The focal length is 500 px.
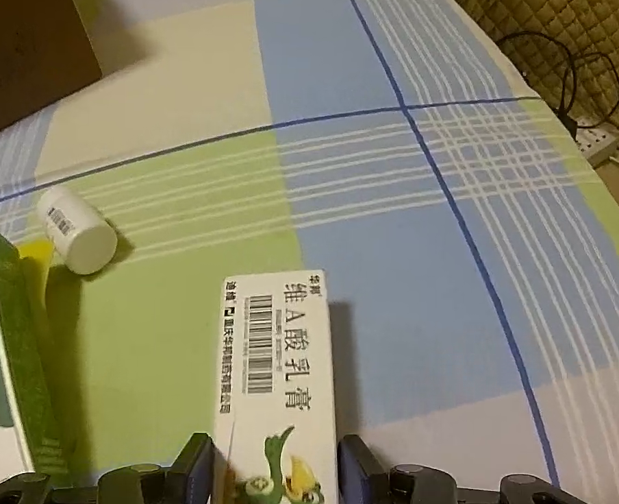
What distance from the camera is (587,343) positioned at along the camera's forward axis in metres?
0.187

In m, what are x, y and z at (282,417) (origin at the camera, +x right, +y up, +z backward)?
(-0.007, -0.044, -0.133)

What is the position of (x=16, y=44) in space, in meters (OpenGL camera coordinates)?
(-0.186, 0.143, -0.276)

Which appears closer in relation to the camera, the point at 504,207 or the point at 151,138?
the point at 504,207

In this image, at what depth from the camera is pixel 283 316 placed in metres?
0.153

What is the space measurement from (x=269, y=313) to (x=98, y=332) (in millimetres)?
99

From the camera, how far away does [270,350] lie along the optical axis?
146 millimetres

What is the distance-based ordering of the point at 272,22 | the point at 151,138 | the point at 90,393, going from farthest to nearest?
the point at 272,22 > the point at 151,138 > the point at 90,393

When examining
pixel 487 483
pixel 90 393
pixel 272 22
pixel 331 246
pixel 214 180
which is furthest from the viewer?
pixel 272 22

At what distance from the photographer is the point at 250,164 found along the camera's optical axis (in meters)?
0.264

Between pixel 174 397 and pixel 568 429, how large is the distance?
6.02 inches

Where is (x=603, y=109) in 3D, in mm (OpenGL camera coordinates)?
(486, 251, -727)

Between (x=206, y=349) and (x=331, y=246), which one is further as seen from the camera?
(x=331, y=246)

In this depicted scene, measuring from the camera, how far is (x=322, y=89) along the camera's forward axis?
0.298m

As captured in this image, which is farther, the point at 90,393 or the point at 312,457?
the point at 90,393

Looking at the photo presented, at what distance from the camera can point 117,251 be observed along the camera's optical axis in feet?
0.777

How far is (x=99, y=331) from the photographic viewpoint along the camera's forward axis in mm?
210

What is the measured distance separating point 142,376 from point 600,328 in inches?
7.58

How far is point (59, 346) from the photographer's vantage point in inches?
8.11

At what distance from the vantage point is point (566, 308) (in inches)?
7.79

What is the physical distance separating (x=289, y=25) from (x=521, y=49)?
486mm

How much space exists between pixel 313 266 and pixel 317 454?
105mm

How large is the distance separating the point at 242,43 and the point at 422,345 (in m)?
0.250
